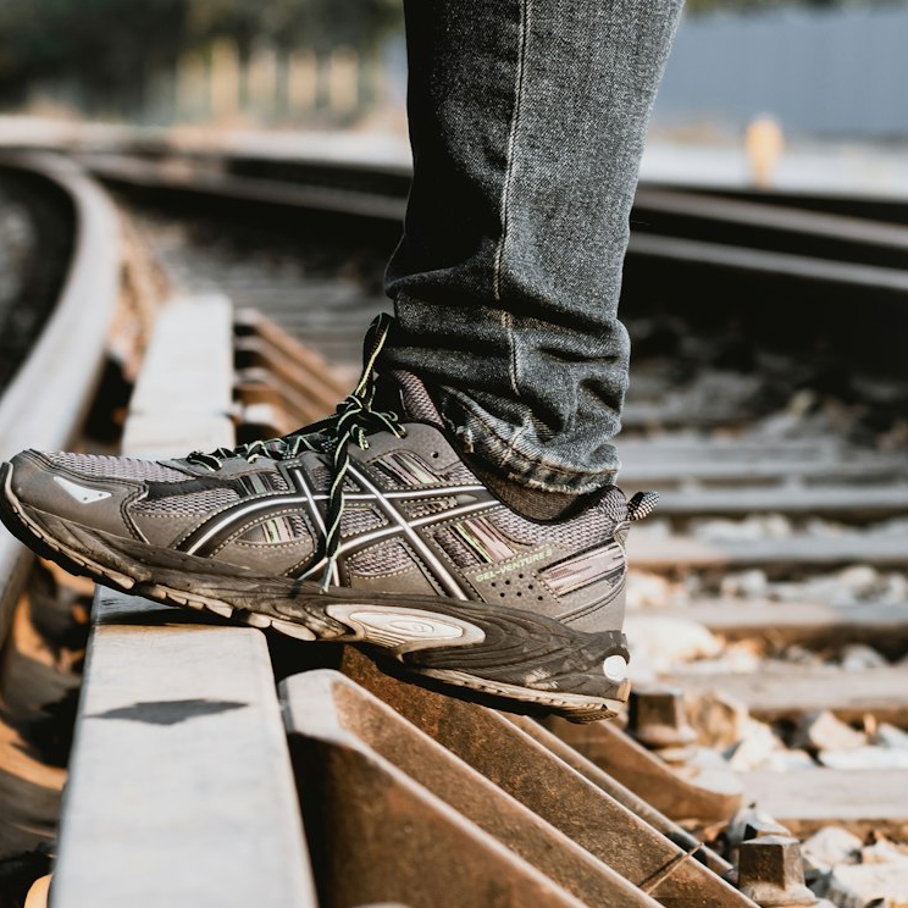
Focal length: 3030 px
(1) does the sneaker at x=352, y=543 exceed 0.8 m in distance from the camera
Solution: Yes
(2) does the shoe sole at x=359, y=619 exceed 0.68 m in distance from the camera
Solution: Yes
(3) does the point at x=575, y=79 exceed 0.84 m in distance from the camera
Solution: Yes
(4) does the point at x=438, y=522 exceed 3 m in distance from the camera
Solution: No
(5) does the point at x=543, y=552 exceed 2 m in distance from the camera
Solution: No
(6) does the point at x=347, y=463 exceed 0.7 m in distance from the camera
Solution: Yes
